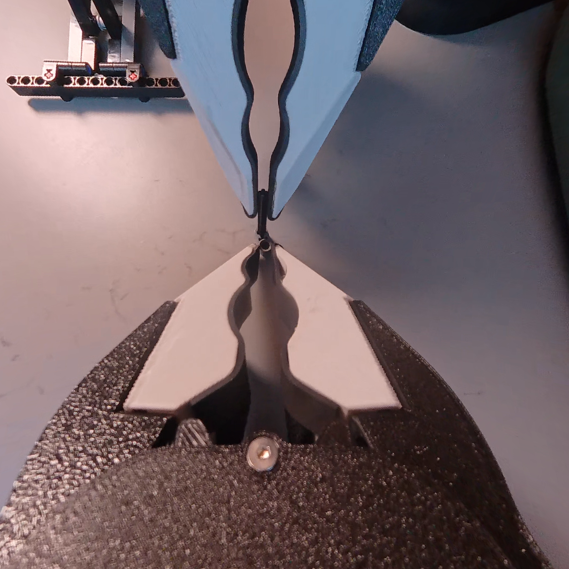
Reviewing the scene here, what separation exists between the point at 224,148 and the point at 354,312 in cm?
7.9

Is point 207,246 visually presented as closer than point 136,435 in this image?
No

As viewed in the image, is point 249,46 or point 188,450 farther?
point 249,46

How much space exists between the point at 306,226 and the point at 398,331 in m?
0.078

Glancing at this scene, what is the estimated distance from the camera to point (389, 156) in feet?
0.579

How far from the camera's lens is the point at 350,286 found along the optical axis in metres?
0.157

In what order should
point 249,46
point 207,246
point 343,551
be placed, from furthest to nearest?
point 249,46 → point 207,246 → point 343,551

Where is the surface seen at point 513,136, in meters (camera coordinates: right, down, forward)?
(0.149, -0.097, 0.186)

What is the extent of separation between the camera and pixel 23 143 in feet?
0.519

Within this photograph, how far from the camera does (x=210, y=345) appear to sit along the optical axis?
3.12 inches

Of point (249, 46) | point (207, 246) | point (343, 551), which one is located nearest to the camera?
point (343, 551)

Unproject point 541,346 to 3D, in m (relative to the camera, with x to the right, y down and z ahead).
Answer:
(0.139, 0.033, 0.159)

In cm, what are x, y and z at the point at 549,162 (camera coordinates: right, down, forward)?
(16.8, -7.8, 18.4)

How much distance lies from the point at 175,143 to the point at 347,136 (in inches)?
4.29

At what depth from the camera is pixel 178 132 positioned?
168 mm

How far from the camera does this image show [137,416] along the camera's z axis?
61 mm

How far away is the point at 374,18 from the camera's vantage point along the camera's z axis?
8.3 centimetres

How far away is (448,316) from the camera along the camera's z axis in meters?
0.158

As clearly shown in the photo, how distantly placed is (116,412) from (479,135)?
24.1 cm

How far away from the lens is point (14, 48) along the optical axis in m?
0.171

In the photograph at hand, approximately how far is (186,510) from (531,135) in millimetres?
264

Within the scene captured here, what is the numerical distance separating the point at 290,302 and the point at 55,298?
0.430 ft
